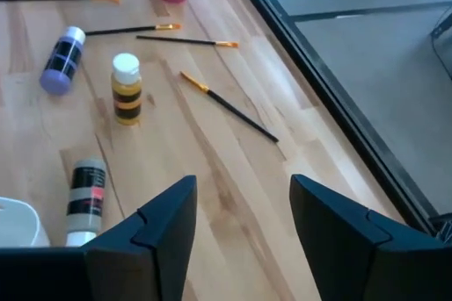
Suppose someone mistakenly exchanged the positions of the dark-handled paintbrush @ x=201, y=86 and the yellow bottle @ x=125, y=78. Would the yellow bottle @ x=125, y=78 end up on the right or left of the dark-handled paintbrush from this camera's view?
Right
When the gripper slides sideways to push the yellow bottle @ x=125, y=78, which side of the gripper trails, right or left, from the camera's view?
Right
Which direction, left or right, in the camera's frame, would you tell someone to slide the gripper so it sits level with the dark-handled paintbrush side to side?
Left
